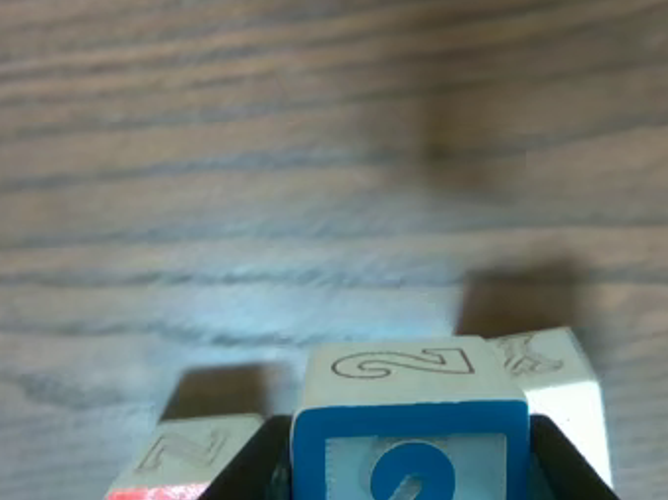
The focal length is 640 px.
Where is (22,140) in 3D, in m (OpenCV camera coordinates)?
(-0.077, -0.027, 0.167)

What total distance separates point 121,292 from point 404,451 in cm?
11.4

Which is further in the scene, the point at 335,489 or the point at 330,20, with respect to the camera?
the point at 330,20

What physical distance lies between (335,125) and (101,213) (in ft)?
0.211

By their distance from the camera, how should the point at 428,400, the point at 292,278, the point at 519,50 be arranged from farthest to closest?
the point at 292,278 → the point at 519,50 → the point at 428,400

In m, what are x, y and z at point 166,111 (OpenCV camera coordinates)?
(-0.040, -0.034, 0.159)

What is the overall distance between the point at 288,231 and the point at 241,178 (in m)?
0.018

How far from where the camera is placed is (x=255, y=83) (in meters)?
0.154

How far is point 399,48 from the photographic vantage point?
14.7 centimetres

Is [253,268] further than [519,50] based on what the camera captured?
Yes

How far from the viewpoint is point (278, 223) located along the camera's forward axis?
0.163 metres

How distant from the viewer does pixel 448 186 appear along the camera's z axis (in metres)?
0.154

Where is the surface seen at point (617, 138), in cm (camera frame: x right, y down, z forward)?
(6.8, -2.6, 14.5)

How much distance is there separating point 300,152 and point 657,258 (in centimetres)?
9.2

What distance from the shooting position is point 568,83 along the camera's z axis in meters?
0.143

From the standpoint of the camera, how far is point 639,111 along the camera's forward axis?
0.467 ft

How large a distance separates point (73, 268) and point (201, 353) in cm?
4.0

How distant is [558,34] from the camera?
0.141m

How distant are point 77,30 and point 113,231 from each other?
4.9 cm

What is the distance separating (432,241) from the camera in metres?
0.158

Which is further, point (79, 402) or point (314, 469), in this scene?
point (79, 402)

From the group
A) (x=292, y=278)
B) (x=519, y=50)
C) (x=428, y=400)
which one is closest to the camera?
(x=428, y=400)

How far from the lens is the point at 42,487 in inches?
7.66
